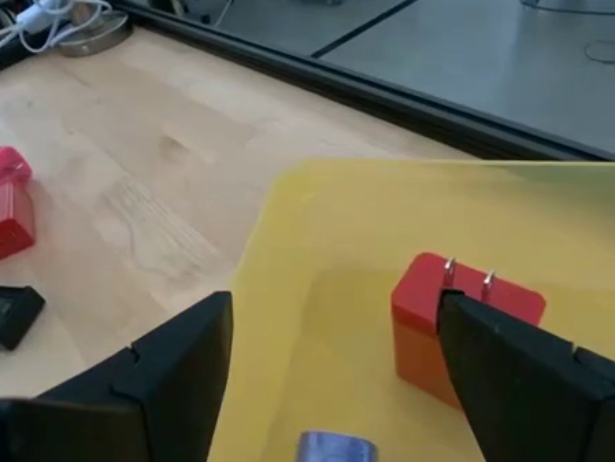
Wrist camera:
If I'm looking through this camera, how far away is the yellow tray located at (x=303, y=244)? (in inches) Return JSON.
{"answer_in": 9}
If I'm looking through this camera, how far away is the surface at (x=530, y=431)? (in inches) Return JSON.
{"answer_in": 3}
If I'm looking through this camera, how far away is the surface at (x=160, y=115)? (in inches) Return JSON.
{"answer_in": 16}
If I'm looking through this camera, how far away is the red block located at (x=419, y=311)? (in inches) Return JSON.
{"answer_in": 6}
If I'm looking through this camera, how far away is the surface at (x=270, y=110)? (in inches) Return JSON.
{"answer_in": 14}
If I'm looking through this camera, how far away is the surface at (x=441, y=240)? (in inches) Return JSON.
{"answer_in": 8}
